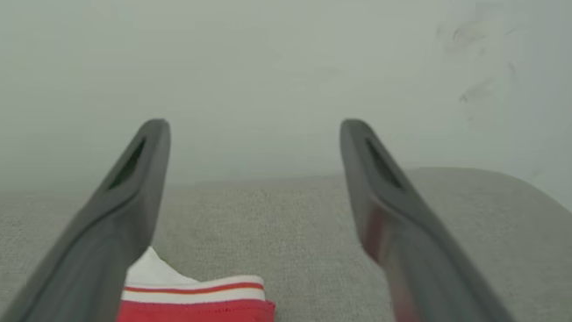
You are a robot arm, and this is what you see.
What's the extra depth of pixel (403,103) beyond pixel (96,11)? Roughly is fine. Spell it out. One hundred six millimetres.
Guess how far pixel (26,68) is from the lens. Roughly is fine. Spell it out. Five hundred forty-seven millimetres.
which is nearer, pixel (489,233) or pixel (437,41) Pixel (489,233).
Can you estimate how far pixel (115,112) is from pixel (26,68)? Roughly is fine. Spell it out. One hundred thirty-three millimetres.
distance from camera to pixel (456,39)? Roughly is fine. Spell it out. Five hundred ninety-one millimetres.
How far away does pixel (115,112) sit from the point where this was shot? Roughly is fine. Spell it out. Five hundred eighty-eight millimetres.
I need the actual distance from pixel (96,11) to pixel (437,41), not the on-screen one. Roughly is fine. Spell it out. Four hundred sixty millimetres.
